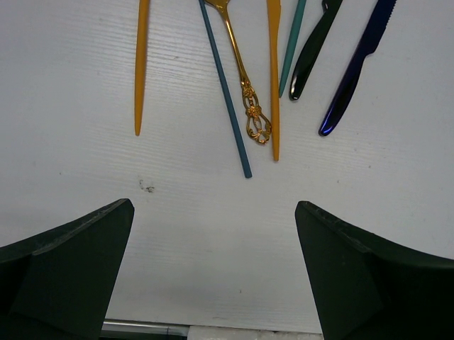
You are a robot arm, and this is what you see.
Q: Put a dot at the midpoint of the teal handle seen at (x=292, y=32) and the navy knife seen at (x=369, y=42): is the teal handle seen at (x=292, y=32) to the dot's right or left?
A: left
Q: If the image were rotated by 180 degrees, would the gold spoon seen at (x=260, y=134) lie to the left or right of the navy knife seen at (x=369, y=42)?
A: right
Q: Which of the gripper's sides, right or left, faces the gold spoon seen at (x=260, y=134) from the wrist camera's view?
A: right
Q: Calling sorted(objects, key=lambda o: o.y) on pixel coordinates with y pointing down, which is last, the navy knife seen at (x=369, y=42) or the gold spoon seen at (x=260, y=134)?
A: the gold spoon
Q: Which side of the photo, bottom or top, should a crop start from so that the gold spoon seen at (x=260, y=134) disappears before the navy knife seen at (x=369, y=42)?
A: bottom
